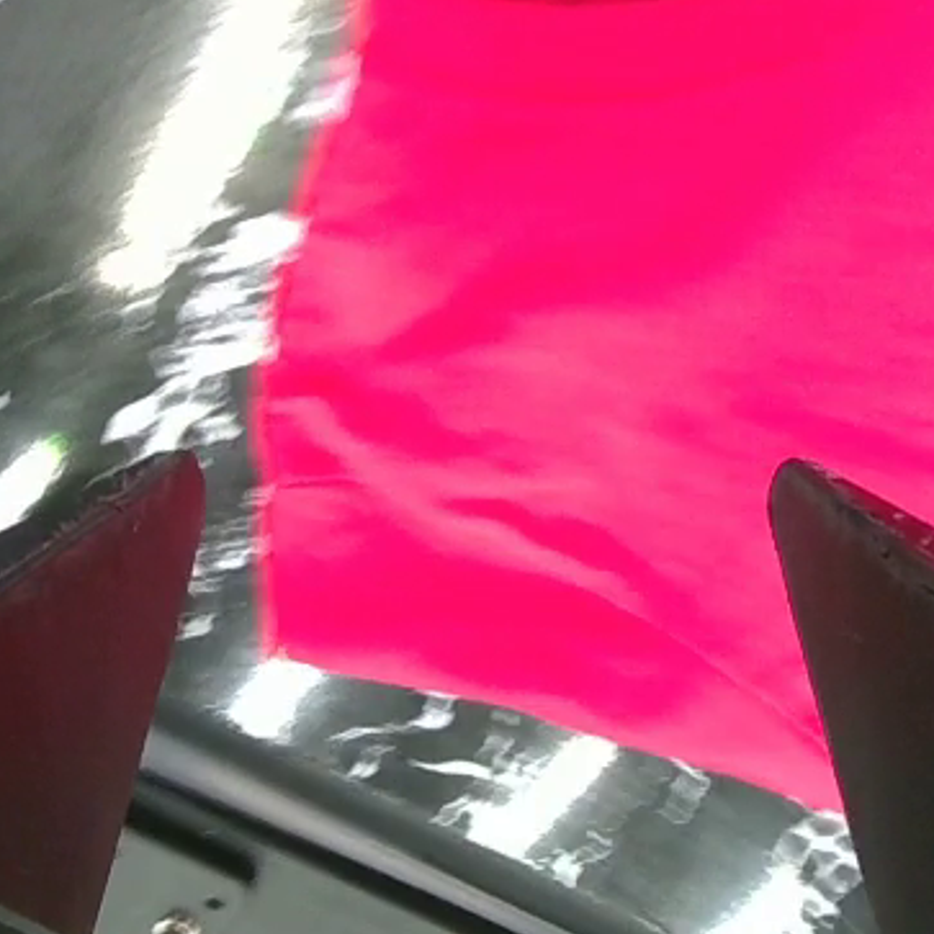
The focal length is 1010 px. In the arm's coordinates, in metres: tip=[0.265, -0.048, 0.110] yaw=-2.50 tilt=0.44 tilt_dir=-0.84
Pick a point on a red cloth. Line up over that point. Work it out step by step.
Red cloth: pixel (858, 127)
Going straight down, the gripper lands at: (509, 259)
Offset right in the picture ≈ 0.077 m
Offset up in the picture ≈ 0.033 m
Picture right, in the arm's axes = (cos(yaw), sin(yaw)) = (cos(-2.50), sin(-2.50)) = (-0.801, -0.598)
Picture up, in the arm's axes = (-sin(yaw), cos(yaw)) = (0.598, -0.801)
Move = offset right × picture right + offset up × picture up = 0.077 × (-0.801, -0.598) + 0.033 × (0.598, -0.801) = (-0.042, -0.072) m
Goal = tip + move = (0.265, -0.048) + (-0.042, -0.072) = (0.223, -0.120) m
Length of the move = √((-0.042)² + (-0.072)²) = 0.083 m
Lined up already (within 0.02 m)? 0.083 ≥ 0.02, so no
